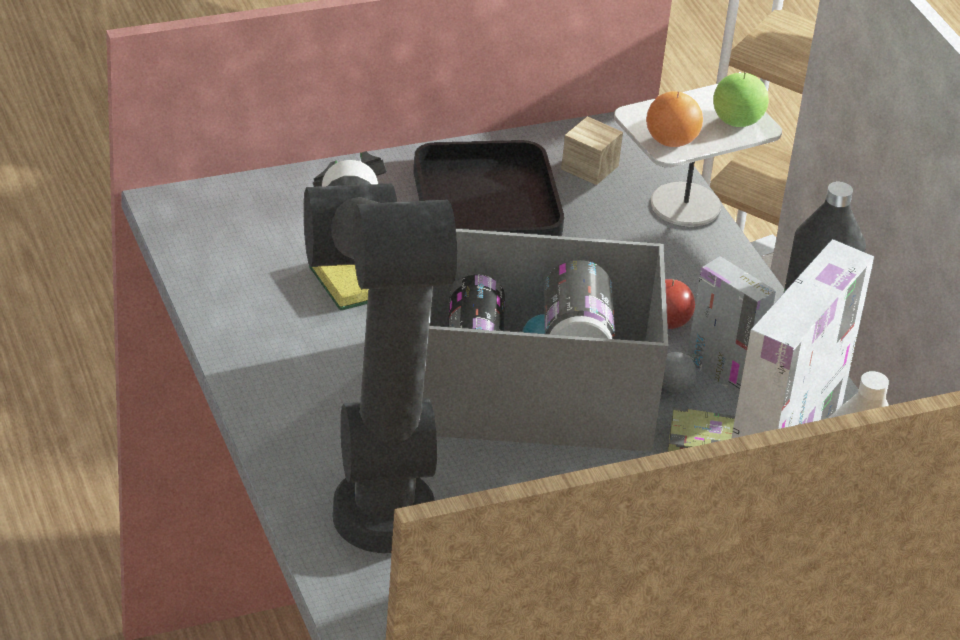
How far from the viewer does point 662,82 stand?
17.507 feet

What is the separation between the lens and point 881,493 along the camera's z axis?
103.25 inches

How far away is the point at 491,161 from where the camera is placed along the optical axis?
11.620 feet

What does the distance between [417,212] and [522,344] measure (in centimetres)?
38.4

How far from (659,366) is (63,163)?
2240mm

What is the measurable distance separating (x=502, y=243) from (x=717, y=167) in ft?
6.654

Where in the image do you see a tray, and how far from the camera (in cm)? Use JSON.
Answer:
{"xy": [492, 185], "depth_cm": 349.8}

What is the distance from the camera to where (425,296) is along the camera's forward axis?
270.6 cm

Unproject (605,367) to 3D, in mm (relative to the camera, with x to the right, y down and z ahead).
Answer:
(150, 57, 3012)

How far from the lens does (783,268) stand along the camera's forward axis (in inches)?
156.50

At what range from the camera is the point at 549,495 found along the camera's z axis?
7.994 feet

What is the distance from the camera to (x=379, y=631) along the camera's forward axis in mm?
2828

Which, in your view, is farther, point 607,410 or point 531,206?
point 531,206

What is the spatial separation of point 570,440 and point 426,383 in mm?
197

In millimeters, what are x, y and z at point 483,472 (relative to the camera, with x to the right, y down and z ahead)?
(4, 185, 3045)

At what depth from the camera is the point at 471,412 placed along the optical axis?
3.063 meters

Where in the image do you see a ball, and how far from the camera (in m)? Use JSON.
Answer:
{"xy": [678, 372], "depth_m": 3.151}

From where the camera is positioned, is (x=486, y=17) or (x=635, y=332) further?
(x=486, y=17)
